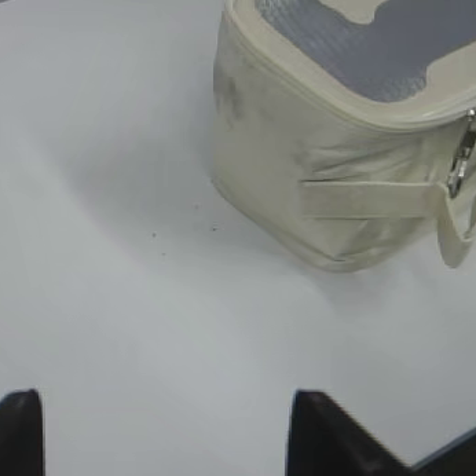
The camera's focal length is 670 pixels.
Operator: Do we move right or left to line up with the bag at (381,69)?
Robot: right
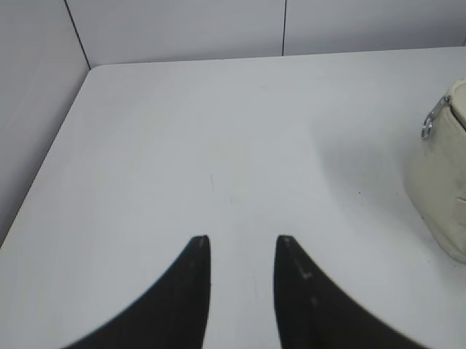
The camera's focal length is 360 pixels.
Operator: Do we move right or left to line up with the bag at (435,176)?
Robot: right
